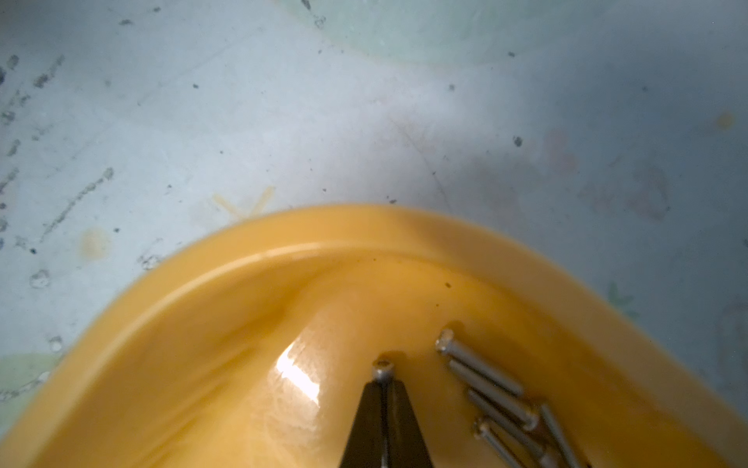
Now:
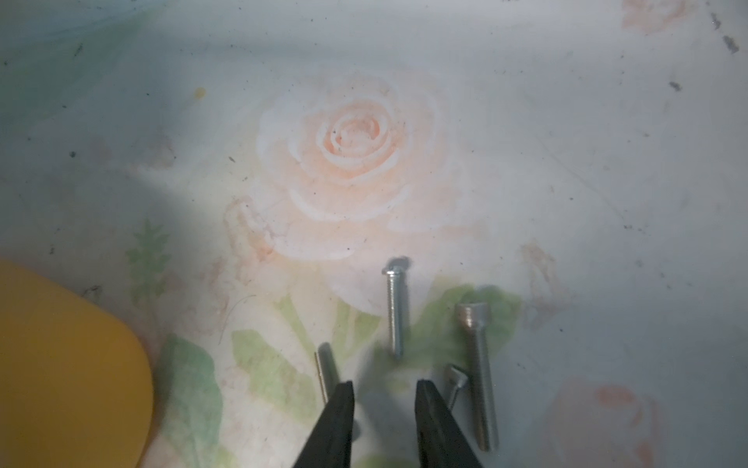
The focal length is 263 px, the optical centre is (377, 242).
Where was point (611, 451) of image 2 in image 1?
out of view
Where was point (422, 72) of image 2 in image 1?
out of view
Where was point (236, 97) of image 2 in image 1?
out of view
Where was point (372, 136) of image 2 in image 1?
out of view
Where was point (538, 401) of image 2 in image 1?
out of view
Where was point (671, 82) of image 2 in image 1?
out of view
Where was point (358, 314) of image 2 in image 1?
out of view
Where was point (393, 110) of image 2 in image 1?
out of view
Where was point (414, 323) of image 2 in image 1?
out of view
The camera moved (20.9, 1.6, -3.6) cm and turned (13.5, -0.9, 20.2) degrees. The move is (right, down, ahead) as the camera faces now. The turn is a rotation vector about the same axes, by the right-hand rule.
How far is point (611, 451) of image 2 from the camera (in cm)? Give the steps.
In image 1: out of view, so can't triangulate
Depth ≈ 9.5 cm
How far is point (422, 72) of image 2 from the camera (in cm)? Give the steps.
In image 1: out of view, so can't triangulate
Depth ≈ 13.1 cm
